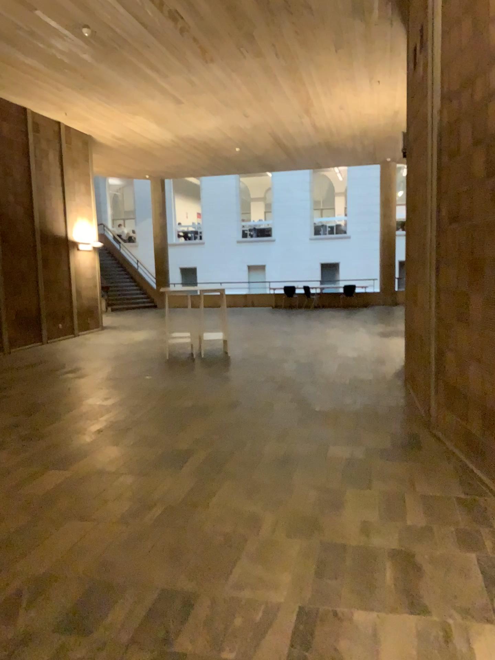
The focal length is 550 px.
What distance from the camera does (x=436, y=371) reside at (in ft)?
15.7

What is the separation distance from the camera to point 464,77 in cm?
388

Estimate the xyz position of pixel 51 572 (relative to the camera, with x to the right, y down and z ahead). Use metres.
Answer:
(-1.03, 1.27, 2.88)

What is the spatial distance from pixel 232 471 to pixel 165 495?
1.94 ft

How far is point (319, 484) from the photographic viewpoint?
12.8 feet

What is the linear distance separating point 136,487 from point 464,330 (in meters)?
2.66

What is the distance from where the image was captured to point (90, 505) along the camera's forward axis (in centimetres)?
365

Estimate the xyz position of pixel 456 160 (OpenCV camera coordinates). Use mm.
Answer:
(1543, -1249, 4098)

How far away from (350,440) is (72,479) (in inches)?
91.1

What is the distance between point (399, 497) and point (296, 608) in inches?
54.2

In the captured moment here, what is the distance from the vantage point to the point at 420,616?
2.43 metres

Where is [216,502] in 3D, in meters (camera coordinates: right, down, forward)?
(-0.21, 1.15, 3.62)

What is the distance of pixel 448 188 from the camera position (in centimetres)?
424

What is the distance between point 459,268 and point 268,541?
249 cm

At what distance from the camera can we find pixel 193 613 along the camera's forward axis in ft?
8.18

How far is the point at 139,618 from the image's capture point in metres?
2.46

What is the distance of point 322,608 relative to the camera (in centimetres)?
251
